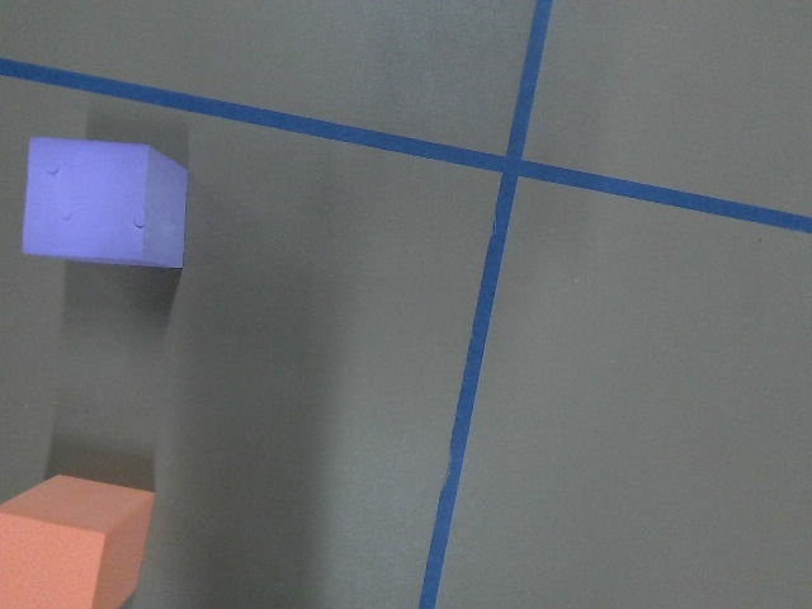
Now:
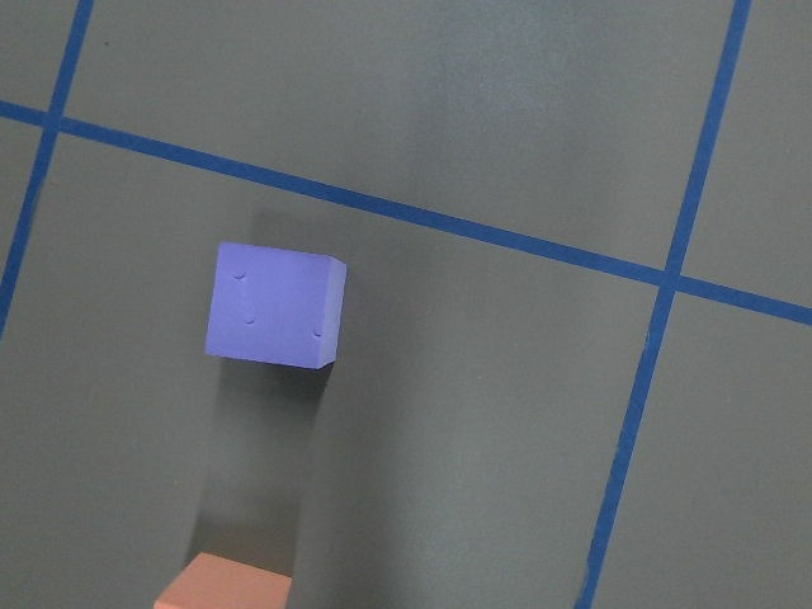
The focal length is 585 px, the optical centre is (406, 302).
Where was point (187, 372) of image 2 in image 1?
[28, 291]
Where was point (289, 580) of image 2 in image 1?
[152, 496]
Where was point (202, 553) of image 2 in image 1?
[59, 475]
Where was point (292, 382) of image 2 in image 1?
[140, 294]
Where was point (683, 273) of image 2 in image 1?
[524, 158]
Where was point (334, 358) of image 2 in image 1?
[180, 264]
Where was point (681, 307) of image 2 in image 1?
[524, 191]
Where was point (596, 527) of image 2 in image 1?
[457, 414]
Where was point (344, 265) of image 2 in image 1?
[179, 166]
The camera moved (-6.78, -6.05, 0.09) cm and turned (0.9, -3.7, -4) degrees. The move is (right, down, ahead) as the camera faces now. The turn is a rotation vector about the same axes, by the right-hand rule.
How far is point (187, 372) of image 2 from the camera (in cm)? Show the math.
Same point in image 1: (28, 291)
Lens distortion: small
Corrected for the turn = (28, 291) rotated by (-0.9, 3.7, 4) degrees = (81, 276)
Parallax in x = 81 - 187 = -106 px
Pixels from centre = 81 - 406 = -325 px
Depth = (focal length · move right - pixels from centre · move ahead) / parallax = (585 · (-6.78) - (-325) · 0.09) / (-106) = (-3966.3 - (-29.25)) / (-106) = -3937.05 / (-106) = 37.1 cm
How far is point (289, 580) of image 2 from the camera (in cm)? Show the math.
Same point in image 1: (152, 496)
Lens distortion: small
Corrected for the turn = (152, 496) rotated by (-0.9, 3.7, 4) degrees = (182, 484)
Parallax in x = 182 - 289 = -107 px
Pixels from centre = 182 - 406 = -224 px
Depth = (focal length · move right - pixels from centre · move ahead) / parallax = (585 · (-6.78) - (-224) · 0.09) / (-107) = (-3966.3 - (-20.16)) / (-107) = -3946.14 / (-107) = 36.9 cm
